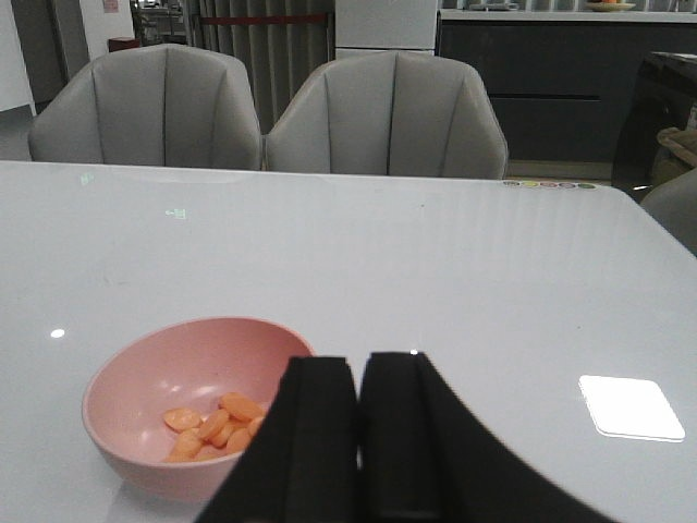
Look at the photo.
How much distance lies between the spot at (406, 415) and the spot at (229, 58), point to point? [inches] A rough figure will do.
48 in
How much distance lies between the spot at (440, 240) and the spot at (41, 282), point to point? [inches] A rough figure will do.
17 in
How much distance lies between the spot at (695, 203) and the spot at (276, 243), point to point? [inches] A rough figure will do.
22 in
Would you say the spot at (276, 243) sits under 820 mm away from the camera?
yes
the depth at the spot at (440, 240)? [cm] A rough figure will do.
65 cm
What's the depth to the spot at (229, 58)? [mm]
1187 mm
